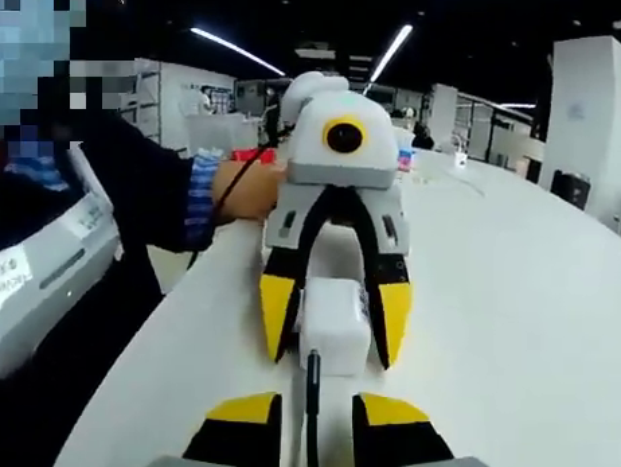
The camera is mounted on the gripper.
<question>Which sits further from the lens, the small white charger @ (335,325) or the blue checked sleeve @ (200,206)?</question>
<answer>The blue checked sleeve.</answer>
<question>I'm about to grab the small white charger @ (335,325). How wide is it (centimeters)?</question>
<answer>3.6cm.</answer>
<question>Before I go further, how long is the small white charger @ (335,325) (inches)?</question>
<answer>2.2in.</answer>
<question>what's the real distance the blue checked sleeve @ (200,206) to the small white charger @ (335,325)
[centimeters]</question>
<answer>26.8cm.</answer>
